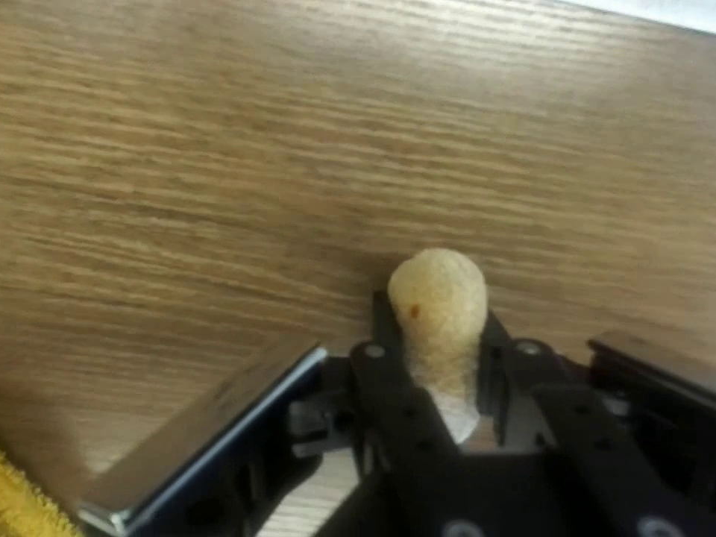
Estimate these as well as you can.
(1) Is the spot at column 676, row 142 more distant from the camera than 260 mm? Yes or no?
Solution: no
(2) Is the spot at column 560, row 265 more distant from the camera than 400 mm? Yes or no?
Solution: no
(3) Is the spot at column 708, row 421 more distant from the camera than 45 mm? Yes or no?
Solution: yes
(4) Is the spot at column 669, row 324 more distant from the camera than 500 mm? Yes or no?
Solution: no
(5) Is the spot at column 196, row 163 more distant from the camera than 200 mm? Yes or no?
Solution: no
